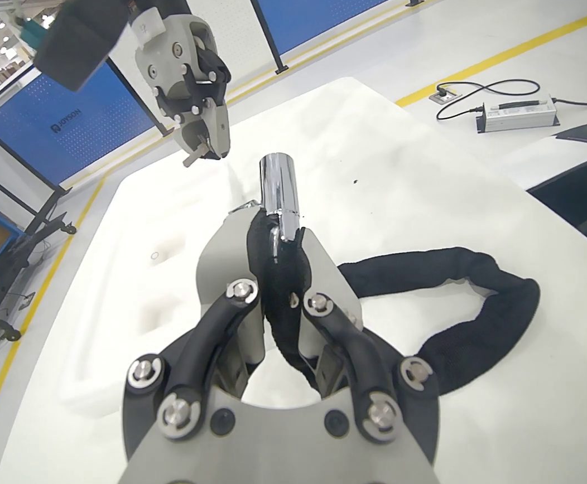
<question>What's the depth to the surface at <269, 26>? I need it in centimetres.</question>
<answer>Looks like 241.0 centimetres.</answer>
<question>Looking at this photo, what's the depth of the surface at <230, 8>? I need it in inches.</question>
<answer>Around 90.4 inches.</answer>
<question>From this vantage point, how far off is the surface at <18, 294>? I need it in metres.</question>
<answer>It's roughly 1.911 metres from the lens.</answer>
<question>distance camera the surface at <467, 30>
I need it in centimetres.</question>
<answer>It's 172.7 centimetres away.</answer>
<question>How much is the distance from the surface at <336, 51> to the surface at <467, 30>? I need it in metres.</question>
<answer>Best guess: 1.096 metres.</answer>
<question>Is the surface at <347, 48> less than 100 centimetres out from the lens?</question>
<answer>No.</answer>
